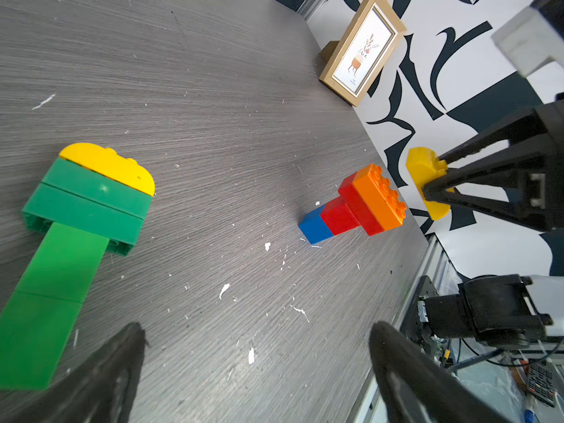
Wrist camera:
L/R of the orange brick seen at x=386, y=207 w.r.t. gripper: right
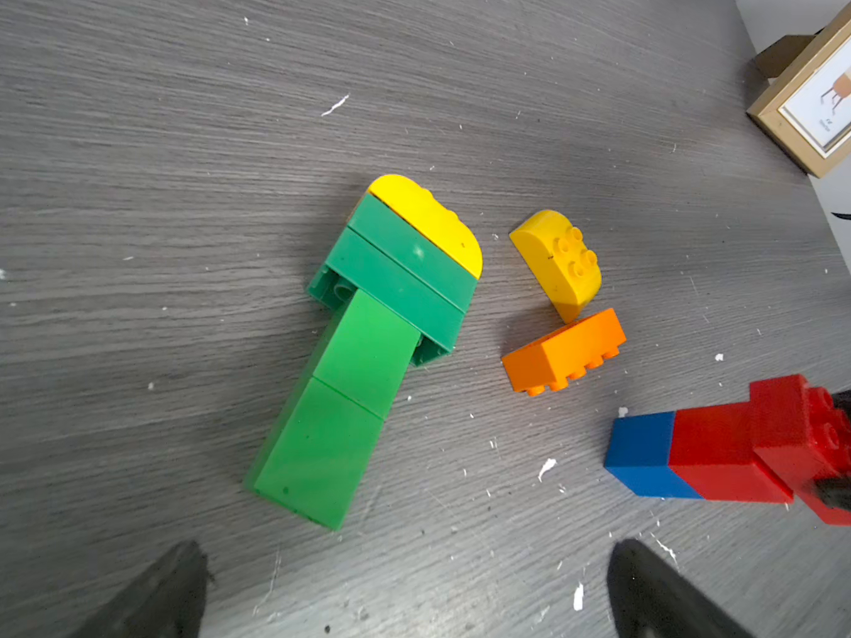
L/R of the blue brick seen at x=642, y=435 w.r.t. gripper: right
